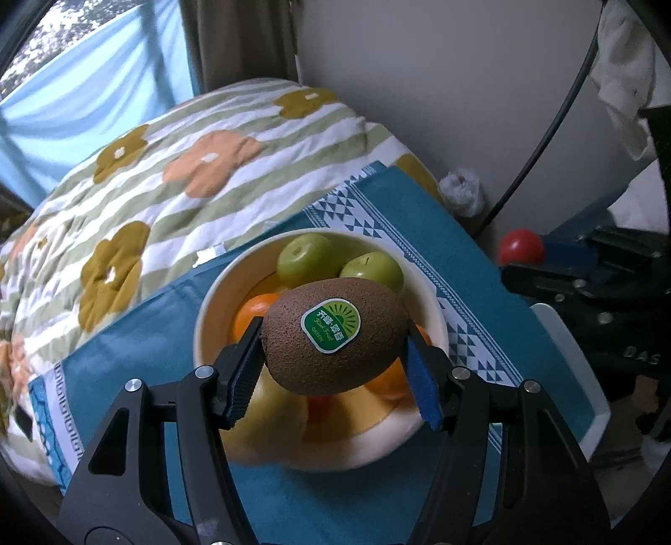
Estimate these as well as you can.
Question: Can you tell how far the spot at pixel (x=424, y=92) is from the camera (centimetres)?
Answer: 66.9 centimetres

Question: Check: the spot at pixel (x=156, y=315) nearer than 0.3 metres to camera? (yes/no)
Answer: yes

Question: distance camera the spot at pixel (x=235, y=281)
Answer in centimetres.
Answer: 21.4 centimetres

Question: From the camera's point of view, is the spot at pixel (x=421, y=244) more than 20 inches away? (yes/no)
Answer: no

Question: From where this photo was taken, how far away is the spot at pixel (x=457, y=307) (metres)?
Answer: 0.232 metres

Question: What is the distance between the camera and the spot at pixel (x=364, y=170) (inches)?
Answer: 13.2 inches

